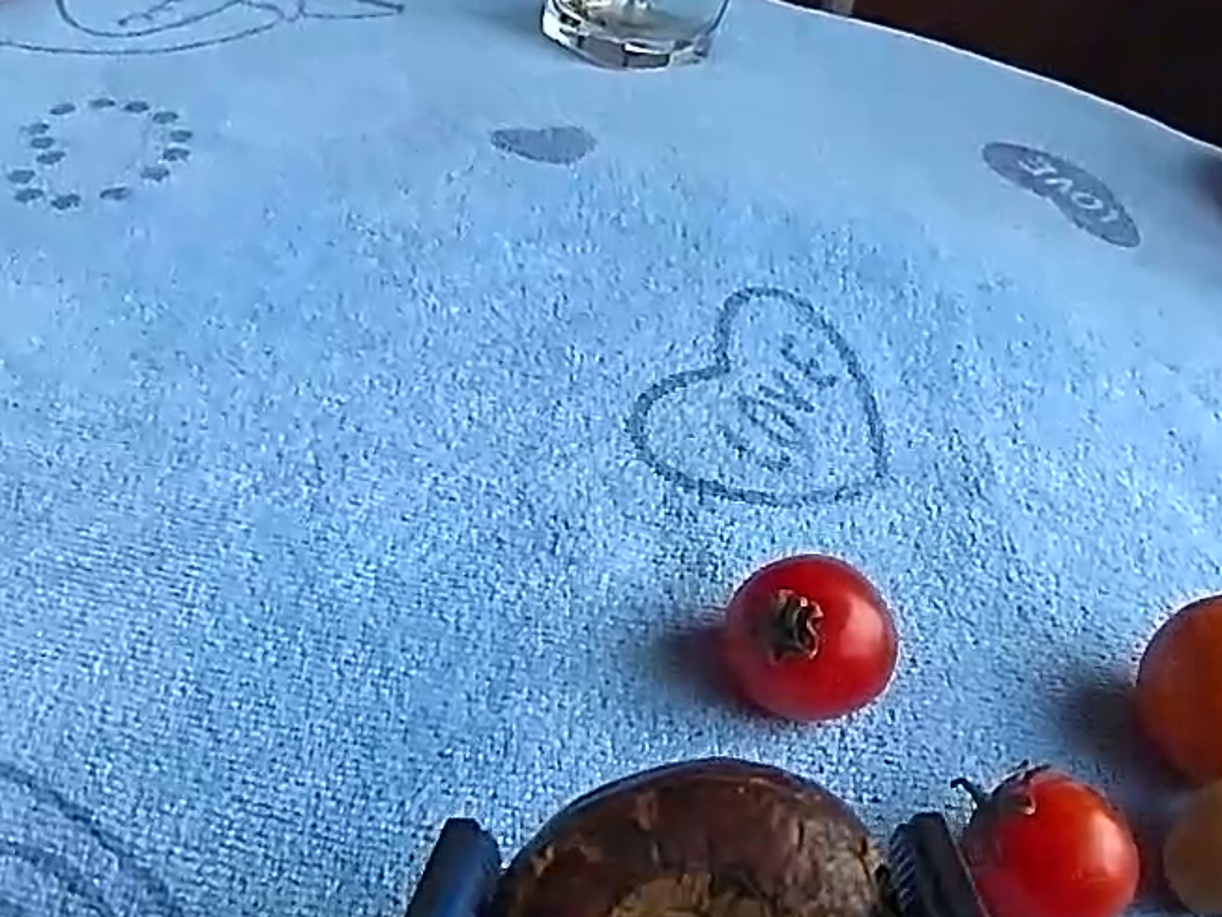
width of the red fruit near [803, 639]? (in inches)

Just about 1.1 in.

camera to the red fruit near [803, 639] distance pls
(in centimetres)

Roughly 17.6 cm.

